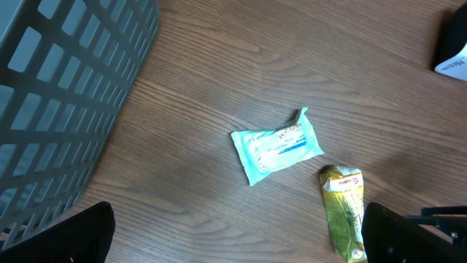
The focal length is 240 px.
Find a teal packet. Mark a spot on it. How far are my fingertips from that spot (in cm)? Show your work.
Where the fingertips would meet: pixel (232, 216), depth ≈ 9.5 cm
Teal packet: pixel (271, 149), depth ≈ 35.0 cm
Forward = object depth − fingertip depth = 35.0 − 9.5 = 25.5 cm
Right of the fingertips ≈ 5.6 cm
Down from the fingertips ≈ -0.8 cm
Straight-line distance = √(forward² + right² + down²) = √(25.5² + 5.6² + (-0.8)²) = 26.1 cm
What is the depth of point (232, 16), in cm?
38.5
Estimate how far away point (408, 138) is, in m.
0.404
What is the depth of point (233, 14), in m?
0.386
